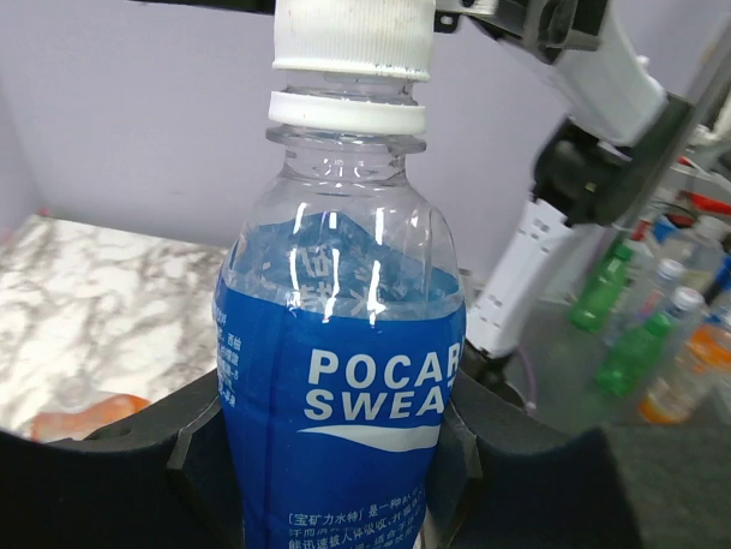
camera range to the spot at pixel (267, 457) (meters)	0.09
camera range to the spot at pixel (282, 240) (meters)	0.09
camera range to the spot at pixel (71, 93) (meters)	0.76
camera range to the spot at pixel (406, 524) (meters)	0.10
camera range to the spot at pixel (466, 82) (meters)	0.70
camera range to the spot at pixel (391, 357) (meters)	0.08
